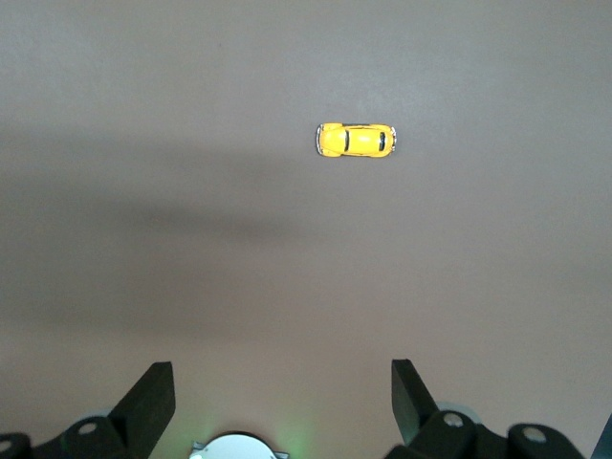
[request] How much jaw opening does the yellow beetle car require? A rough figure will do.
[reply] 4 centimetres.
